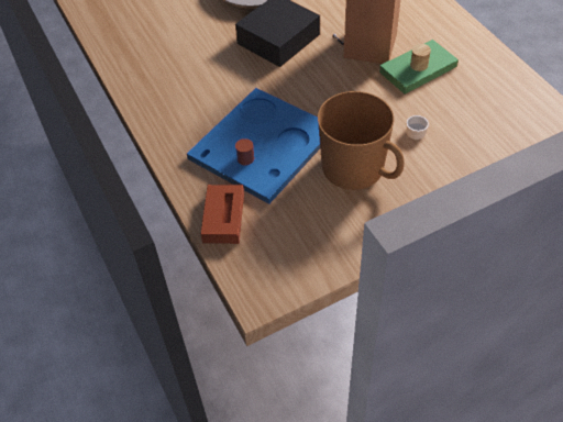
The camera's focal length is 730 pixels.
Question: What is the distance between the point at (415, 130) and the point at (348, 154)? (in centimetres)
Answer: 15

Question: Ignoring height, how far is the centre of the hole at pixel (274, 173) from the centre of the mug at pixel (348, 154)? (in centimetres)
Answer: 11

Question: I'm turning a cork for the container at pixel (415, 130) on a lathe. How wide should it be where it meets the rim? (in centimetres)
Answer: 3

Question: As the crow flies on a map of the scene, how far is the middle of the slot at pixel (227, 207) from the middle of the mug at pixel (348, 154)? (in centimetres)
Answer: 19

